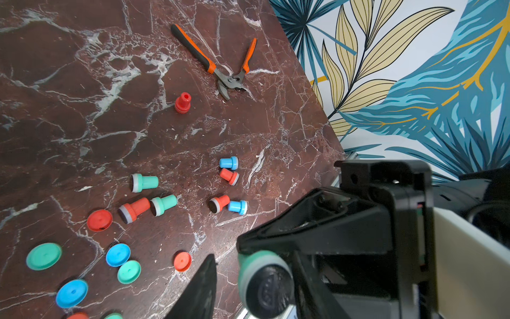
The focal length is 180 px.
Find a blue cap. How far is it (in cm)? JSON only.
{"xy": [118, 254], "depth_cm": 24.7}
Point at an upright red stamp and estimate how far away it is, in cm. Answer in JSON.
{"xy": [182, 102], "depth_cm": 32.1}
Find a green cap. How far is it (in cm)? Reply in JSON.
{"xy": [129, 271], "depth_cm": 24.9}
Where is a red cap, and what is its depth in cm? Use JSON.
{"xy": [182, 261], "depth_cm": 28.8}
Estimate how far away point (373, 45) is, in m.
0.517
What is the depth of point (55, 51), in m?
0.261
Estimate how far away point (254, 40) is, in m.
0.477
